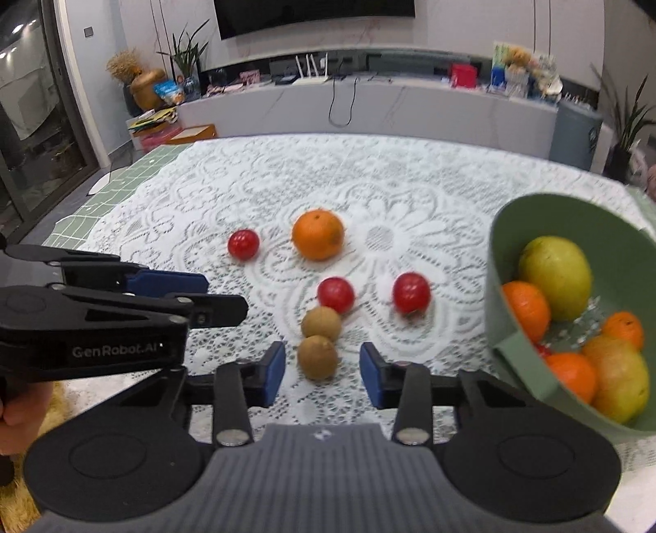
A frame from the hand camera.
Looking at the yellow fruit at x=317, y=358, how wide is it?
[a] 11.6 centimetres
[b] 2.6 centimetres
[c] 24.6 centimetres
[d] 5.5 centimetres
b
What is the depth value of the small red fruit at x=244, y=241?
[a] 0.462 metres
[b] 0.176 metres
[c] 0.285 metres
c
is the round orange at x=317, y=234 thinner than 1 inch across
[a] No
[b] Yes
a
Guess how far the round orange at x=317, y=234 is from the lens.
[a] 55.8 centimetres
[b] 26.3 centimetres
b
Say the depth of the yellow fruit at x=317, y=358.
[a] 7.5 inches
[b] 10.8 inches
a
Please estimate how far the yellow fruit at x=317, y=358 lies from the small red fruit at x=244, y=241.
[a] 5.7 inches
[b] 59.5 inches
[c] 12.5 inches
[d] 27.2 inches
a
